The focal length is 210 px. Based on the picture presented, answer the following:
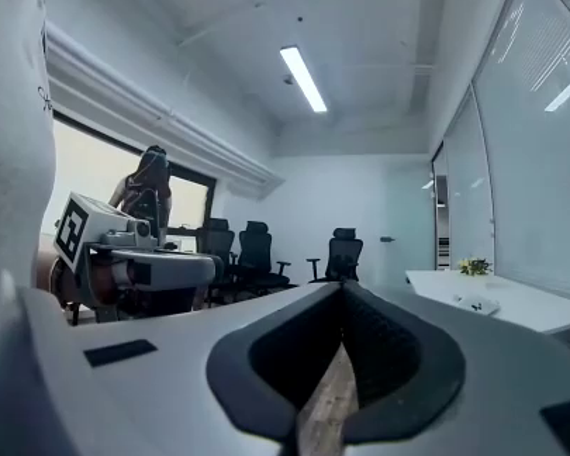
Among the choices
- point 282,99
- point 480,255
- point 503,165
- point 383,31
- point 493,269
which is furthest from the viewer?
point 282,99

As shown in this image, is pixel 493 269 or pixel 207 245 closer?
pixel 493 269

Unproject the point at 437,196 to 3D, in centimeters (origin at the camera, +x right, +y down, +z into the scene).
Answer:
(240.6, -42.0, 281.1)

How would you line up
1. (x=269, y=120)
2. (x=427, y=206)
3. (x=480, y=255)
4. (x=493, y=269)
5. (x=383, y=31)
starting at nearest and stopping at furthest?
(x=493, y=269) → (x=480, y=255) → (x=383, y=31) → (x=427, y=206) → (x=269, y=120)

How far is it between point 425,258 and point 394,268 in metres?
0.523

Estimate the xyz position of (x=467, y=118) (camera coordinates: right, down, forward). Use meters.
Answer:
(1.620, -0.933, 1.271)

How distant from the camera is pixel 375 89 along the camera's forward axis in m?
2.776

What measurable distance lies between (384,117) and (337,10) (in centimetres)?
226.2

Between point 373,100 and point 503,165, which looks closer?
point 503,165

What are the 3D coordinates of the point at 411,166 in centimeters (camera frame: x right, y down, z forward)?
(210.6, -97.8, 302.9)

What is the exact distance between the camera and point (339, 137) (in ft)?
12.002

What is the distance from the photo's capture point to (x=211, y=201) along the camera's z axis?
3.576 metres

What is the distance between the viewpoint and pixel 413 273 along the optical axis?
55.17 inches

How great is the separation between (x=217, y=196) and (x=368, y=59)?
3132 millimetres

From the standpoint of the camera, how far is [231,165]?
3.423 metres

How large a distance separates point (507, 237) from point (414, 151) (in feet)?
8.898

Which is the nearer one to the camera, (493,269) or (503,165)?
(503,165)

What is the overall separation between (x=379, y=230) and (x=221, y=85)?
11.068ft

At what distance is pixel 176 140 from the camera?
251.4 cm

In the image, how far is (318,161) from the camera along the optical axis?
3814 millimetres

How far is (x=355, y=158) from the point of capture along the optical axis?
11.461ft

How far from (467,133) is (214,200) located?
3.602 metres

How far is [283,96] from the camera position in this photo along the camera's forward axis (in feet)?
10.838
